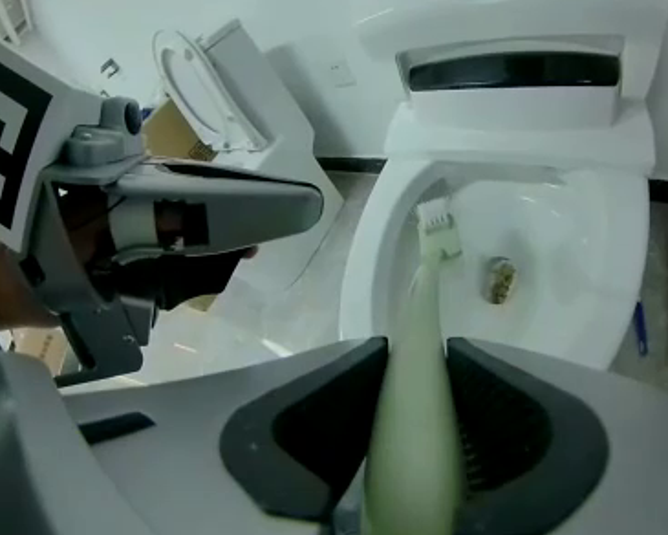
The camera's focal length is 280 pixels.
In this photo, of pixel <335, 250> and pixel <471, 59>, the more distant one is pixel <335, 250>.
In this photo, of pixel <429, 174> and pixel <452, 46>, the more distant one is pixel <429, 174>.
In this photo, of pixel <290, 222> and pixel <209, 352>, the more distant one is pixel <209, 352>.
